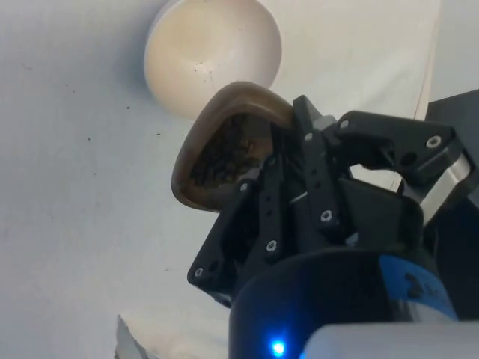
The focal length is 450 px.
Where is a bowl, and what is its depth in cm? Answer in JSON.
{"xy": [206, 45], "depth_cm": 41.6}
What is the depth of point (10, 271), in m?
0.534
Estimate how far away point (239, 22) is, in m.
0.406
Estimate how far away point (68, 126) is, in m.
0.436
